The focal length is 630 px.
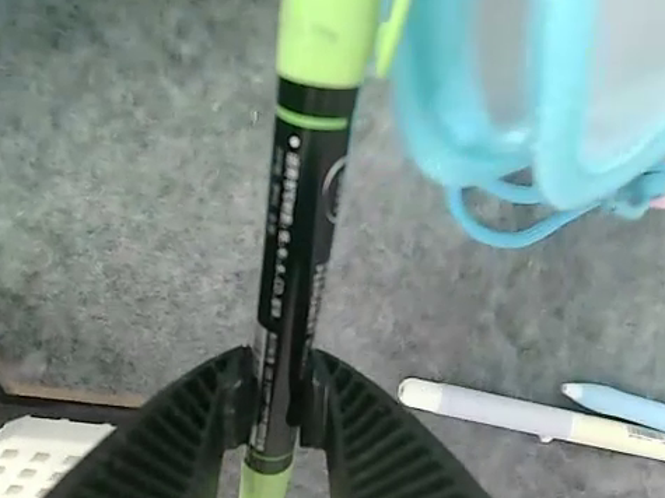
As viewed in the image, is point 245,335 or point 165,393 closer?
point 165,393

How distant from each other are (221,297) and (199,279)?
0.036 ft

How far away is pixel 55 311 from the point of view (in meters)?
0.23

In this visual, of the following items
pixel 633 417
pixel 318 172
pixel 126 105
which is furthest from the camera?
pixel 633 417

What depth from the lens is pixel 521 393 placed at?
25.6 centimetres

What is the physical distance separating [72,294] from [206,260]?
0.168 ft

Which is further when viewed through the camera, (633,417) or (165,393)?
(633,417)

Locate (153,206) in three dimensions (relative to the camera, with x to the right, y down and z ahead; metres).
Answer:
(-0.064, -0.015, 0.225)

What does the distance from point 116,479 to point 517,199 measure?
0.18 metres

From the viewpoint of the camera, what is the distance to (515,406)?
0.25 metres

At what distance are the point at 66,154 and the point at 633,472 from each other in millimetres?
262

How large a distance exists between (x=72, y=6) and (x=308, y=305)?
153 mm

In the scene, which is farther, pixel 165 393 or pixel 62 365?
pixel 62 365

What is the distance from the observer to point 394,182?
9.07 inches

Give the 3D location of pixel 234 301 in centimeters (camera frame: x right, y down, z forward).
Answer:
(-3.7, 2.0, 23.7)

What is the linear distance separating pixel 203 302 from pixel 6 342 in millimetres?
75

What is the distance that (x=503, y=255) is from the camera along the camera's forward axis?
242 mm

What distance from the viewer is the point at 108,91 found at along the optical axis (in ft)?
0.70

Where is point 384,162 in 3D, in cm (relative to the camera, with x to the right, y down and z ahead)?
(1.9, -3.1, 22.8)

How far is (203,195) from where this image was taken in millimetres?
226

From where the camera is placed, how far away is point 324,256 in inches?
4.30

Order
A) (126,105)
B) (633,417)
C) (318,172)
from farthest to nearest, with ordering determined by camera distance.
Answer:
(633,417), (126,105), (318,172)

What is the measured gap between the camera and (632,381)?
263 millimetres
